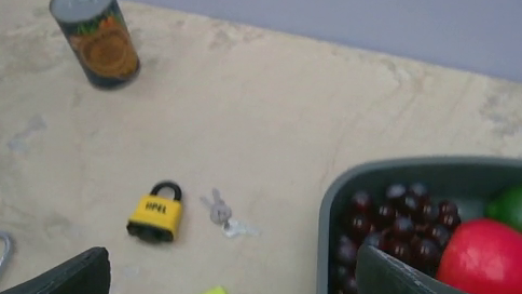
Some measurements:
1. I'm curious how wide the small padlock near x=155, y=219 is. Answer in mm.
I'd say 45mm.
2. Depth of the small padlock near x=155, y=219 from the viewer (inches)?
About 16.4in.
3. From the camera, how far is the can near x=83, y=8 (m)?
Looks like 0.466m.
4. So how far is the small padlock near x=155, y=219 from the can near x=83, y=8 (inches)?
Around 10.0in.
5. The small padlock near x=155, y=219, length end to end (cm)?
Around 6.9cm long.
